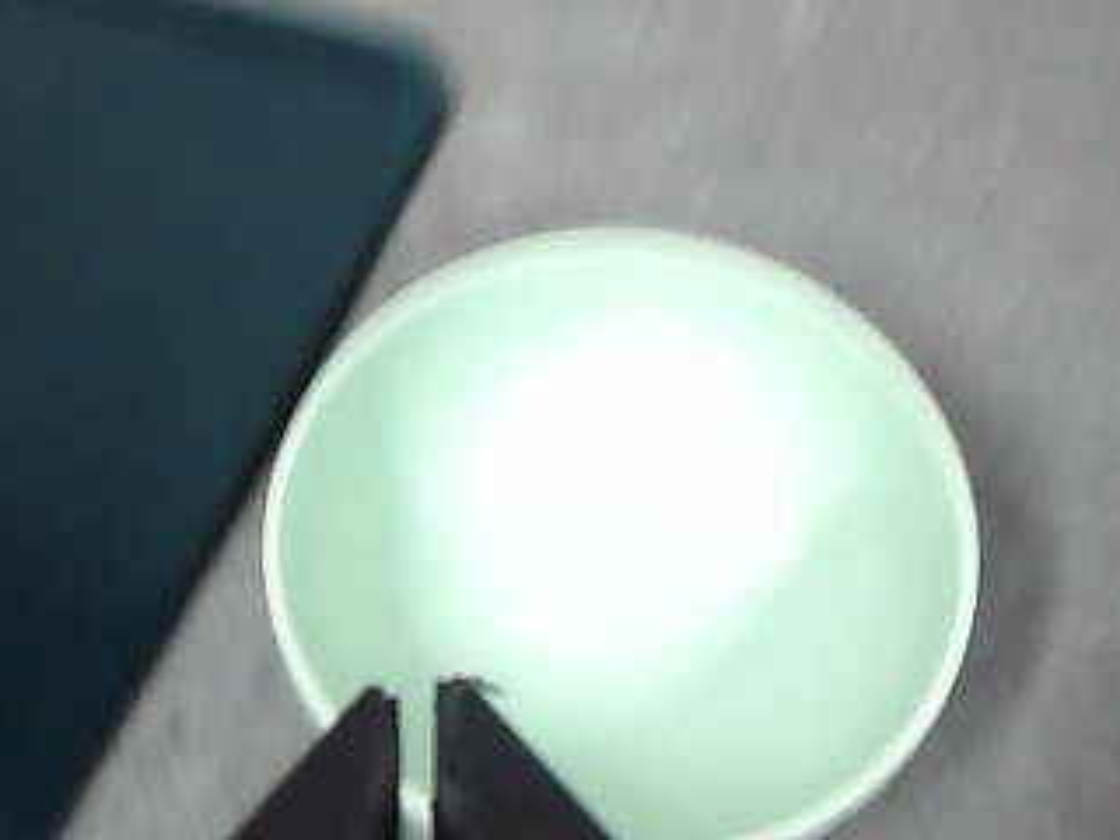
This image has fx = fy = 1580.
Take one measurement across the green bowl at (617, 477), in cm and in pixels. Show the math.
Physical size ~ 13.6 cm
Edges: (285, 444), (965, 638)
Size in the image = sqrt((965 - 285)**2 + (638 - 444)**2) = 707 px
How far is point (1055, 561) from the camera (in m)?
0.351
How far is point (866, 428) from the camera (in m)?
0.328
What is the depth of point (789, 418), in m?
0.346
